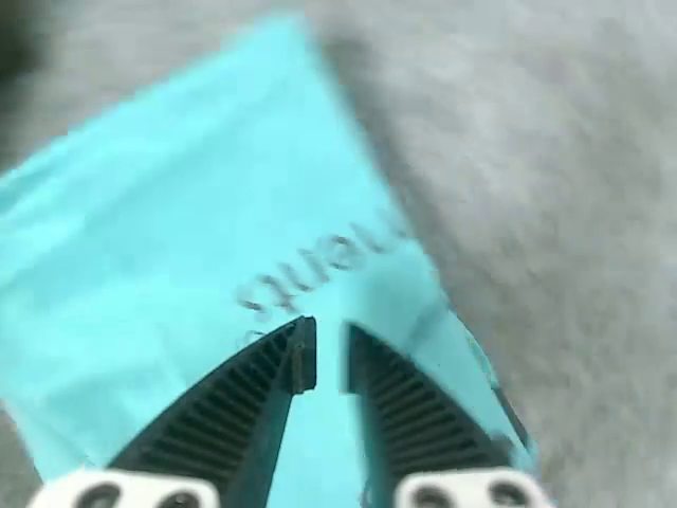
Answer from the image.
Prompt: From where this photo was taken, how far away is pixel (43, 67), in inches?
Response: 6.0

Prompt: Give me the depth of pixel (441, 225). (Unit: inches)
Response: 6.8

Prompt: Looking at this photo, what's the depth of pixel (28, 128), in inches?
Response: 6.2

Prompt: does pixel (507, 55) sit further than 10 inches away from the lens
(yes/no)
Response: No

Prompt: What distance is pixel (329, 284) from the camera at, in inches?
Response: 6.6

